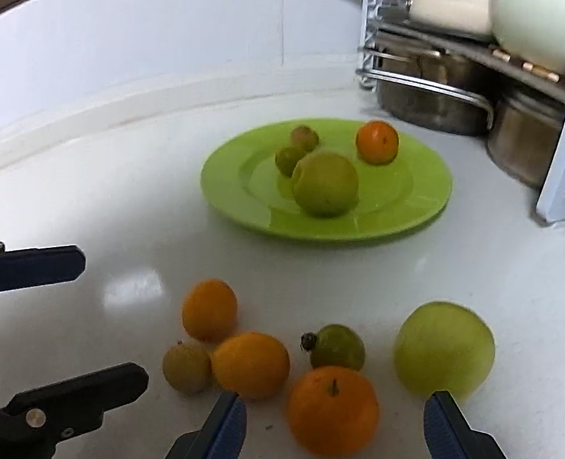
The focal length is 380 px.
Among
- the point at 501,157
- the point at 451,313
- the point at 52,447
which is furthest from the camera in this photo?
the point at 501,157

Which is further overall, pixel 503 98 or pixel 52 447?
pixel 503 98

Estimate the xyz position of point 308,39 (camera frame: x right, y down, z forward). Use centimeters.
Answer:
(3.1, -30.2, 54.1)

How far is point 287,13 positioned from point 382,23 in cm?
14.5

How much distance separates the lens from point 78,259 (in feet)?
0.56

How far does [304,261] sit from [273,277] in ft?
0.08

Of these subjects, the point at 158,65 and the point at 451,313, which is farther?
the point at 158,65

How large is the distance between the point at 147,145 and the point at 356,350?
0.38 m

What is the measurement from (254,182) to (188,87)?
0.29 meters

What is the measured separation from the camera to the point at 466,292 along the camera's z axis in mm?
222

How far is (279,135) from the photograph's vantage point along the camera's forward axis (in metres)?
0.40

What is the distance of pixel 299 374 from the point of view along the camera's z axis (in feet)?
0.61

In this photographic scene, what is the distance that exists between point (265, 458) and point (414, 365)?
0.08 metres

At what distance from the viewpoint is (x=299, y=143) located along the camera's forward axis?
37.3 centimetres

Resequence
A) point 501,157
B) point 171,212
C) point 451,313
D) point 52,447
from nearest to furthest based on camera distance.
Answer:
point 52,447 < point 451,313 < point 171,212 < point 501,157

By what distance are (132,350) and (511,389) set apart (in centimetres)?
21.8

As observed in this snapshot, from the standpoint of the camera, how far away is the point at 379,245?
0.868ft

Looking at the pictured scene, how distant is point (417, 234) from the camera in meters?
0.27

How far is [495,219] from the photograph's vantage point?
11.33 inches

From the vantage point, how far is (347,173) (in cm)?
26.7

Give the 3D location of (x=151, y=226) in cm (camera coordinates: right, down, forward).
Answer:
(-11.0, -0.6, 30.4)

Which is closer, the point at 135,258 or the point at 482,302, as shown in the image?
the point at 482,302

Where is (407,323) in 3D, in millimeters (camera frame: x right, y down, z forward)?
(59, 44, 166)
